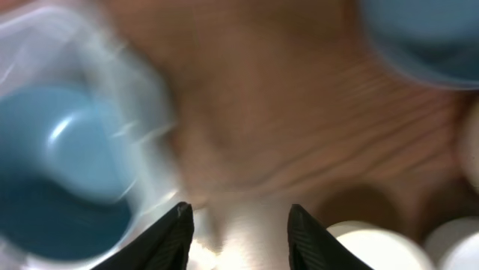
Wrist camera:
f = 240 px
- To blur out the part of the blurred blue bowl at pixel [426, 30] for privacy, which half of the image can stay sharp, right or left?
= left
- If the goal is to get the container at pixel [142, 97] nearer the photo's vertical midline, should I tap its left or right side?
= left
